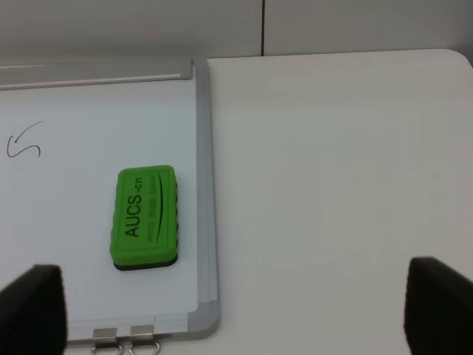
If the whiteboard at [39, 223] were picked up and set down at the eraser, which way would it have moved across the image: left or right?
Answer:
right
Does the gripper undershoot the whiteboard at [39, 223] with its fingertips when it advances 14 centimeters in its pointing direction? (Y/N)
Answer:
Y
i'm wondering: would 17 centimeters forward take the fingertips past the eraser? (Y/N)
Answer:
N
